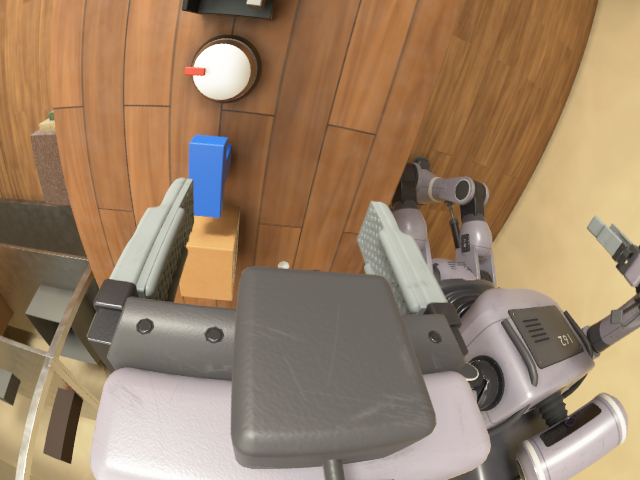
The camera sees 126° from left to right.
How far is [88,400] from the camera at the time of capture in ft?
2.665

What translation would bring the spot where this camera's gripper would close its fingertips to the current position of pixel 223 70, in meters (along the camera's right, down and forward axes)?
(-0.113, -0.220, 0.187)

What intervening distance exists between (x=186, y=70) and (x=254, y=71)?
98mm

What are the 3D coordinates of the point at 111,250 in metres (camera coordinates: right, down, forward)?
(-0.492, 0.025, 0.567)

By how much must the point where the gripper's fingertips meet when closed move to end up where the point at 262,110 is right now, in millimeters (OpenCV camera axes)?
(-73, -196, 282)

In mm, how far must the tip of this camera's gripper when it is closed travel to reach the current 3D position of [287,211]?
420

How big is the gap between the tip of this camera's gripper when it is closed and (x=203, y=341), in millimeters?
102

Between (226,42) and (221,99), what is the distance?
0.085m

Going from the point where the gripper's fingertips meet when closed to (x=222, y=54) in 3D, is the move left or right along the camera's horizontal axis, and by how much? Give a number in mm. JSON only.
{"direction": "left", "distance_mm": 113}

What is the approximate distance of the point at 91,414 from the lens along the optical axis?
1.011 m

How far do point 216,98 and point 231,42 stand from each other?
86mm

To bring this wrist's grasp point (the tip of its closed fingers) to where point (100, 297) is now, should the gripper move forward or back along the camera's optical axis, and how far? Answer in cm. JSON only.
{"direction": "back", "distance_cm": 8.7}

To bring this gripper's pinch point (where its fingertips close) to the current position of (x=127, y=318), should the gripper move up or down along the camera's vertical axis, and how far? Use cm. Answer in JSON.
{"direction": "down", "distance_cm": 3.5}

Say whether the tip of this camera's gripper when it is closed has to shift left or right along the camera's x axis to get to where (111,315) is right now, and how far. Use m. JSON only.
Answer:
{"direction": "left", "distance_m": 0.040}

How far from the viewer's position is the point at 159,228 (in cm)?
10.1

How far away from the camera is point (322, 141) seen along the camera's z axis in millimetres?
488

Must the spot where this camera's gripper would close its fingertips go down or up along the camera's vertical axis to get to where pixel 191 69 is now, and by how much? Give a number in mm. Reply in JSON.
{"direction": "up", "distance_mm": 217}

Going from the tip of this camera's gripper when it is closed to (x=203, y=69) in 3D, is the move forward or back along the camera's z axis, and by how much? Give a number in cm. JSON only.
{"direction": "forward", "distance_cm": 17.3}

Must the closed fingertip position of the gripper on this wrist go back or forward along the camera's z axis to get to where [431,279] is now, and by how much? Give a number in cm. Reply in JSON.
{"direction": "back", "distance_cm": 4.2}

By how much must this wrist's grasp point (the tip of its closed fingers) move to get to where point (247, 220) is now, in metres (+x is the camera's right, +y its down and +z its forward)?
(-0.124, -0.023, 0.417)
